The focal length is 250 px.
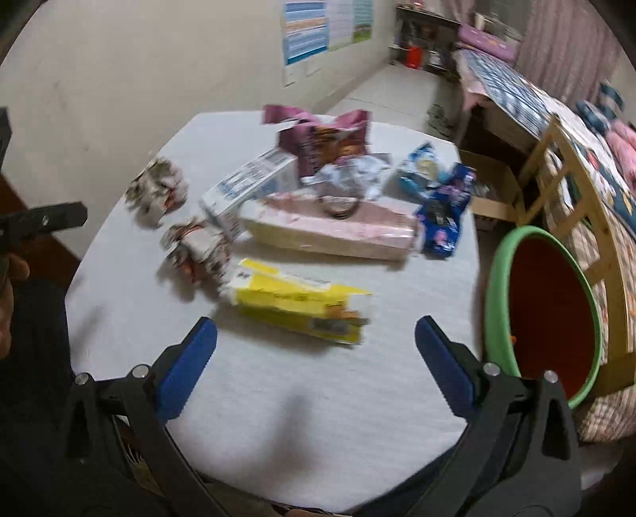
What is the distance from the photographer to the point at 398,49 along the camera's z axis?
185.7 cm

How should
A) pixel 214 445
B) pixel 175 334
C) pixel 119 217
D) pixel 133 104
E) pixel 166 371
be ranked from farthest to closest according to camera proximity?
pixel 133 104 → pixel 119 217 → pixel 175 334 → pixel 214 445 → pixel 166 371

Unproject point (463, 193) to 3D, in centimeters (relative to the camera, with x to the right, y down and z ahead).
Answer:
(17.0, -6.6, 24.2)

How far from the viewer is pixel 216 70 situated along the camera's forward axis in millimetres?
541

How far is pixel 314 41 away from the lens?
0.845m

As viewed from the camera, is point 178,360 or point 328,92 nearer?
point 178,360

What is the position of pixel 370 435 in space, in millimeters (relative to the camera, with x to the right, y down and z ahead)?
(46, 156, 159)

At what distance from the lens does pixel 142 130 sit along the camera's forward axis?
437 mm

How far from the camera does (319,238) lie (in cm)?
22.9

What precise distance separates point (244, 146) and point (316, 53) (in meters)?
0.972

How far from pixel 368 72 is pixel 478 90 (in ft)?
4.487

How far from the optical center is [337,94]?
1.290 metres

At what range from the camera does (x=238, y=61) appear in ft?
1.924

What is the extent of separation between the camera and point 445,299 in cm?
22.2

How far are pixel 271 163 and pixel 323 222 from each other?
92 millimetres

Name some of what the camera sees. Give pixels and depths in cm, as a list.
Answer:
- purple bag (322, 139): 26.6 cm
- yellow wrapper (298, 306): 16.9 cm
- long pink pack (338, 230): 22.9 cm
- cardboard box (491, 182): 73.1 cm
- white table (278, 397): 18.0 cm
- white box (250, 186): 23.7 cm

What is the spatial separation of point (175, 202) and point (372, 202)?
0.252 meters

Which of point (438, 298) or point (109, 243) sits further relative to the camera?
point (109, 243)
